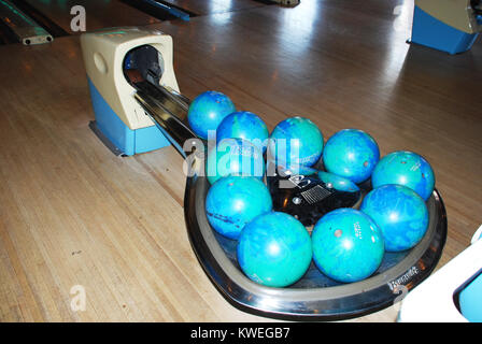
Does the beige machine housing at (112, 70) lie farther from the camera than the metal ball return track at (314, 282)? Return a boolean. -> true
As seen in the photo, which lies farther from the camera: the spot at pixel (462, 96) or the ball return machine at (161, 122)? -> spot at pixel (462, 96)
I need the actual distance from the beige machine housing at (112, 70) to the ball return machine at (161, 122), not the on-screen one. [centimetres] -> 30
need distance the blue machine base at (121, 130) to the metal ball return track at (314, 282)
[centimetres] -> 115
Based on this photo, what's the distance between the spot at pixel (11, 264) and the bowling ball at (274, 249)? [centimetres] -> 90
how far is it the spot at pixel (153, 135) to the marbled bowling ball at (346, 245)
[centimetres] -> 115
